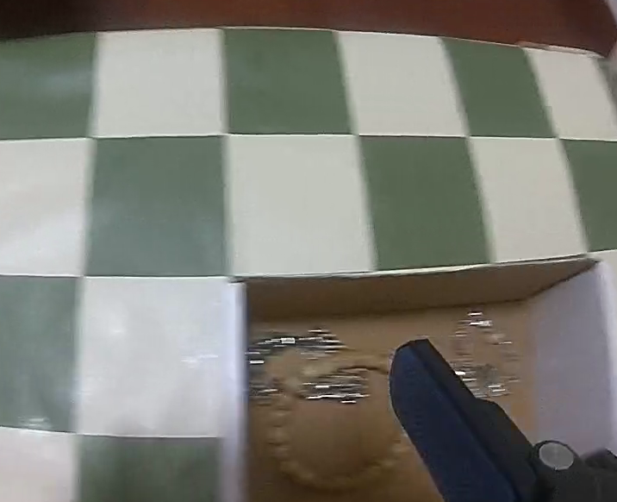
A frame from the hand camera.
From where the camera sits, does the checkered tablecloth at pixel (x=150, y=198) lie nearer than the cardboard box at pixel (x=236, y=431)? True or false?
false
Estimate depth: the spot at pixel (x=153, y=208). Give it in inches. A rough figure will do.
11
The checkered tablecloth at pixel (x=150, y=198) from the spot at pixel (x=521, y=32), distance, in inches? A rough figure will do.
39
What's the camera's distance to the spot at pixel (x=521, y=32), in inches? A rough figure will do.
39
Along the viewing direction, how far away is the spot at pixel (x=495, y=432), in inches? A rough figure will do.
3
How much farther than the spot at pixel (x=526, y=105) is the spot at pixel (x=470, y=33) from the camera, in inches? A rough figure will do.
24
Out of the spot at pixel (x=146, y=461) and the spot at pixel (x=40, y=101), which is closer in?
spot at pixel (x=146, y=461)
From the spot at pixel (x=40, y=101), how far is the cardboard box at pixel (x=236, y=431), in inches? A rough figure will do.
9
